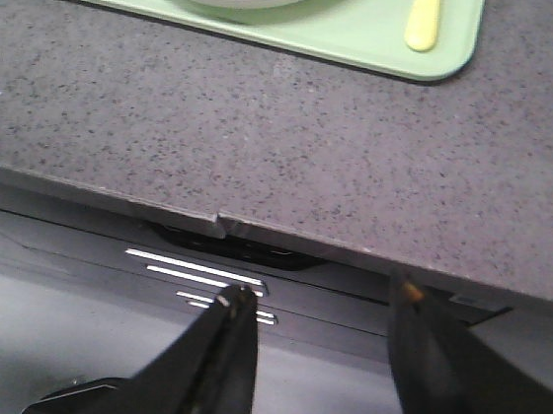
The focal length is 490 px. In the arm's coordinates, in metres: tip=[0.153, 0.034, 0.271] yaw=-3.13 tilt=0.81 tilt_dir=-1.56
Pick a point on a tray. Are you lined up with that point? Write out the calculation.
Tray: at (352, 25)
Spot straight below the gripper: (323, 408)
Error right in the image ≈ 0.027 m
Error up in the image ≈ 0.240 m
Image right, in the arm's axes = (cos(yaw), sin(yaw)) = (cos(-3.13), sin(-3.13)) = (-1.000, -0.012)
Image up, in the arm's axes = (-sin(yaw), cos(yaw)) = (0.012, -1.000)
Move = error right × image right + error up × image up = 0.027 × (-1.000, -0.012) + 0.240 × (0.012, -1.000) = (-0.024, -0.240) m
Target = tip + move = (0.153, 0.034) + (-0.024, -0.240) = (0.129, -0.206) m
Length of the move = √((-0.024)² + (-0.240)²) = 0.241 m
Lined up (within 0.02 m)? 0.241 ≥ 0.02, so no
